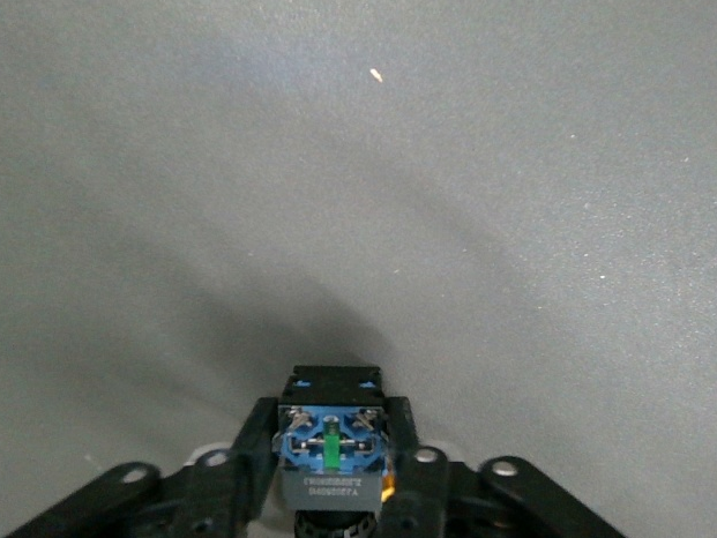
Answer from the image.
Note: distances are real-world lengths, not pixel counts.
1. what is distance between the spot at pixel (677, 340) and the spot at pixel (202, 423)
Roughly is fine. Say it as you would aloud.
eighteen centimetres
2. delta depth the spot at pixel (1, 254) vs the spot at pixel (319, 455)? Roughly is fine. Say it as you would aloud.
two centimetres
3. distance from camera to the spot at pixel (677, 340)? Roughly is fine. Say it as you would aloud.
sixteen centimetres
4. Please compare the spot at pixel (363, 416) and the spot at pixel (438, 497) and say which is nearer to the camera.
the spot at pixel (438, 497)
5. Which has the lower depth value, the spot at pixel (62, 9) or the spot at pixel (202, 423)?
the spot at pixel (62, 9)
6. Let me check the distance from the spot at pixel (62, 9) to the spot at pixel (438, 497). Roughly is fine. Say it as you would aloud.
eighteen centimetres
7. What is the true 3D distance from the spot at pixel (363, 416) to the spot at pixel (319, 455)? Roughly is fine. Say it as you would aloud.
two centimetres
